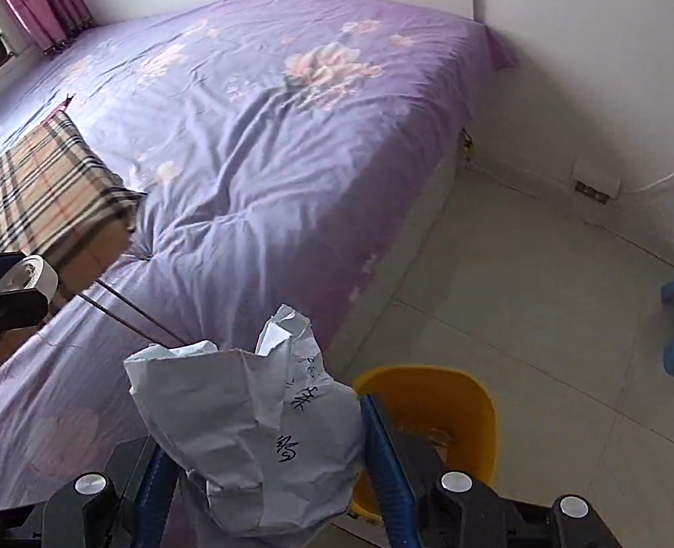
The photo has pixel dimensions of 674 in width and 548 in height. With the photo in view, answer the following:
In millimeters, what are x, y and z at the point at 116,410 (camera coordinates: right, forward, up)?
(-269, 442, -169)

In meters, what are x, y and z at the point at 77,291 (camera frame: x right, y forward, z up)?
(-0.180, 0.249, -0.010)

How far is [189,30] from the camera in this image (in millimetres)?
1142

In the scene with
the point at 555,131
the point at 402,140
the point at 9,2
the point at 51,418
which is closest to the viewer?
the point at 51,418

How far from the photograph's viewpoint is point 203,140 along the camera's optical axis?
29.61 inches

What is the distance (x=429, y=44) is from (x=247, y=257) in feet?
2.026

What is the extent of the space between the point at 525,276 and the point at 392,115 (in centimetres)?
60.5

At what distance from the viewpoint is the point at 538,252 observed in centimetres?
106.7

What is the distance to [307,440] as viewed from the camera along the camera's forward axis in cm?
8.9

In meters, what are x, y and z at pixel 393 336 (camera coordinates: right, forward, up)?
(0.137, 0.986, -0.148)

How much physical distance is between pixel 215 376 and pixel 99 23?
2.263m

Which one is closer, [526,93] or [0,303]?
[0,303]

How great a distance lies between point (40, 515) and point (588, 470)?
1008 mm

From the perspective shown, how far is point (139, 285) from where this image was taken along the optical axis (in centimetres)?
57.0

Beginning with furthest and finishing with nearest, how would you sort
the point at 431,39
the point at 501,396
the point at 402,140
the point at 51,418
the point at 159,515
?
the point at 501,396 → the point at 431,39 → the point at 402,140 → the point at 51,418 → the point at 159,515

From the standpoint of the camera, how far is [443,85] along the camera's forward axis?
73.1 centimetres

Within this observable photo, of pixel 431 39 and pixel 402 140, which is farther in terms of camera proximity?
pixel 431 39

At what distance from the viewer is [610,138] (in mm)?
874

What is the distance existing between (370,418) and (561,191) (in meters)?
1.237

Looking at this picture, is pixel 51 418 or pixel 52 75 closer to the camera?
pixel 51 418

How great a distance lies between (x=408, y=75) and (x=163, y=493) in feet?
2.615

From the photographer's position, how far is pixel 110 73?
1154mm

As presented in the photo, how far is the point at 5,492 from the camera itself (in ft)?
1.280
